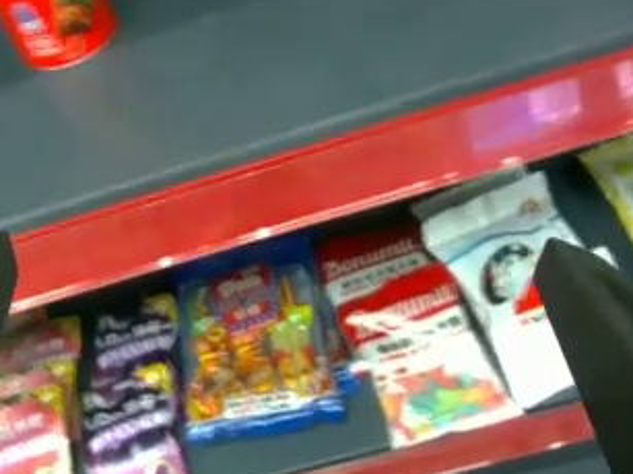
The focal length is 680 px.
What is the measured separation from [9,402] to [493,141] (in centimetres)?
60.8

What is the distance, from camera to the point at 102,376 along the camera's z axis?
74.7 centimetres

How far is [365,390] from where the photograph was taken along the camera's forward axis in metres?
0.69

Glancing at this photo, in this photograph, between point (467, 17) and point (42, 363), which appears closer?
point (467, 17)

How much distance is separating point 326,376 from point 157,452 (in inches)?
7.50

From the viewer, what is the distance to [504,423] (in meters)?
0.66

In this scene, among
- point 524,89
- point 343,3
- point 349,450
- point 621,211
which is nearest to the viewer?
point 524,89

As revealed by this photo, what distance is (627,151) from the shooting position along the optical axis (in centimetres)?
82.1

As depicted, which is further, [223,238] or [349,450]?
[349,450]

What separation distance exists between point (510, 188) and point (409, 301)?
0.17 metres

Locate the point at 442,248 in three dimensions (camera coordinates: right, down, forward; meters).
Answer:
(0.128, 0.014, 0.734)

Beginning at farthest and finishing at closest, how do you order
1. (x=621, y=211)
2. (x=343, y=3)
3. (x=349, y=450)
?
1. (x=621, y=211)
2. (x=349, y=450)
3. (x=343, y=3)

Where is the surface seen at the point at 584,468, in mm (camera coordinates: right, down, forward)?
(381, 336, 1011)

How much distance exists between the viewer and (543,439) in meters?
0.68

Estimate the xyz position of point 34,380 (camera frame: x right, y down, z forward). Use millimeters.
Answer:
(-322, 164, 735)

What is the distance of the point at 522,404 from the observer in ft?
2.19

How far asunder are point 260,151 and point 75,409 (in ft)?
1.64

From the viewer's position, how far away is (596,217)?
0.79 meters

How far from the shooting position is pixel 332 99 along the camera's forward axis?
1.173 feet

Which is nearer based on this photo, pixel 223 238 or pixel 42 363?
pixel 223 238

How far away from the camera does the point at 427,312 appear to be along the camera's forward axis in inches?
27.26

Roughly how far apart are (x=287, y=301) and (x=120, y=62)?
1.229 feet

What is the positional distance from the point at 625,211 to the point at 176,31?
548 mm
